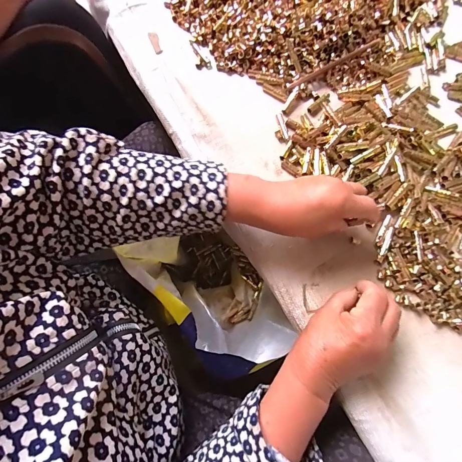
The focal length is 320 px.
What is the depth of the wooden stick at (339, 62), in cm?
46.0
